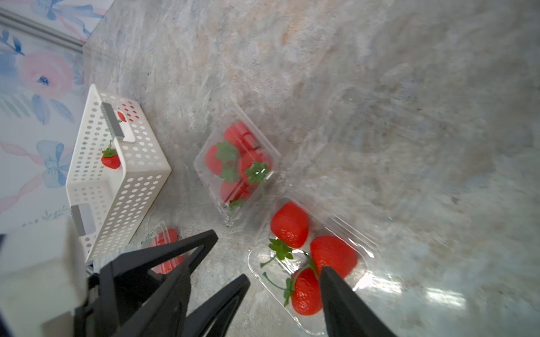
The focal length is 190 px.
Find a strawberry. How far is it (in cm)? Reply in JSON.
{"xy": [332, 253], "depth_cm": 17.0}
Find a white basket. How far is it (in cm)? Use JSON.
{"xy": [119, 192], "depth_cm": 30.3}
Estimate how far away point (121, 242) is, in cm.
43.2
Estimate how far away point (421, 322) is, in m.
0.161
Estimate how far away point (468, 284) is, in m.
0.145
